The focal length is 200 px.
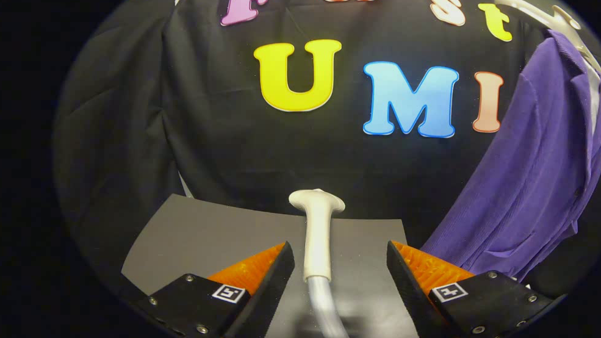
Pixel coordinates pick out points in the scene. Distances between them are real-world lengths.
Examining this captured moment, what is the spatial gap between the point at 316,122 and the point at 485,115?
0.688m

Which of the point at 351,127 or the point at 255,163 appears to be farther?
the point at 255,163

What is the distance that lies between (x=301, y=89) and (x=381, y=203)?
63.6cm

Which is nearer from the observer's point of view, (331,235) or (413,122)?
(331,235)

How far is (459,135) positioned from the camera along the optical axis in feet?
1.886

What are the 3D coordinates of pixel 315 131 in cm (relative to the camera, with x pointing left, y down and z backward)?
(-5.2, -16.0, -73.0)

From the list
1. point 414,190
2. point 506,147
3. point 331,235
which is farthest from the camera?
point 414,190

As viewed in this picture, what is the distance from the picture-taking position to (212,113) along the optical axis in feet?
2.326

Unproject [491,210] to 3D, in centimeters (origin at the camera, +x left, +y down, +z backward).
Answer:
(-25.1, 7.1, -17.1)

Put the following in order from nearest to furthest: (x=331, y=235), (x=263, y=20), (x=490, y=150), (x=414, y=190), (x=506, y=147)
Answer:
1. (x=506, y=147)
2. (x=490, y=150)
3. (x=331, y=235)
4. (x=263, y=20)
5. (x=414, y=190)

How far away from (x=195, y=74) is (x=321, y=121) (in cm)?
55.3

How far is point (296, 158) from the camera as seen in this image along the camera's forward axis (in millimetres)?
795

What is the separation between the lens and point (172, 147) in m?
0.742

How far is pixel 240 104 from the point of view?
0.695 meters

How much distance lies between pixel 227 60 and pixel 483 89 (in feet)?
3.224

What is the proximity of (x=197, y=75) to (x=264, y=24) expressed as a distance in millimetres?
335

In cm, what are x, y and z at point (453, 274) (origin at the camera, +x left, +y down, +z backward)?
(-7.9, 7.0, -7.1)

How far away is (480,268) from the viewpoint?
21.1cm

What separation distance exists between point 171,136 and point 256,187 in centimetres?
46.8

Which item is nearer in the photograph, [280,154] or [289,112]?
[289,112]

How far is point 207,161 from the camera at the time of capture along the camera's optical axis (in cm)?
81.5

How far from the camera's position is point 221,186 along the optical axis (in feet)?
2.905

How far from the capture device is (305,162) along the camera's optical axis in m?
0.800
